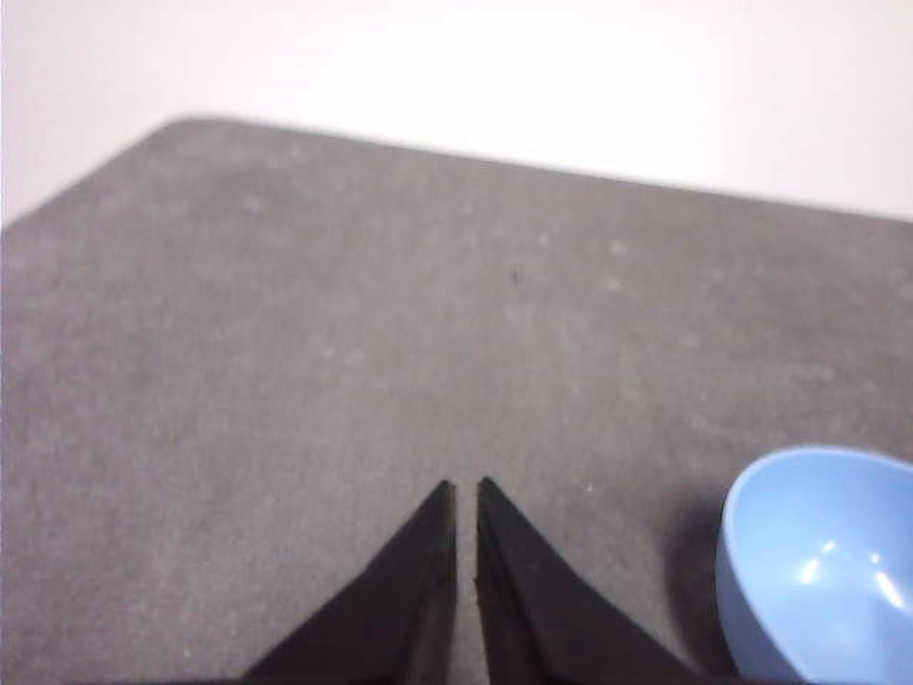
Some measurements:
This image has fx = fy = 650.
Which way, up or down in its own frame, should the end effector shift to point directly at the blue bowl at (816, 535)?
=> down
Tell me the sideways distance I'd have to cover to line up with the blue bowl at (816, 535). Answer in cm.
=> right by 14.5 cm
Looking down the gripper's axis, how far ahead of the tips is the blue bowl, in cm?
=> about 12.1 cm
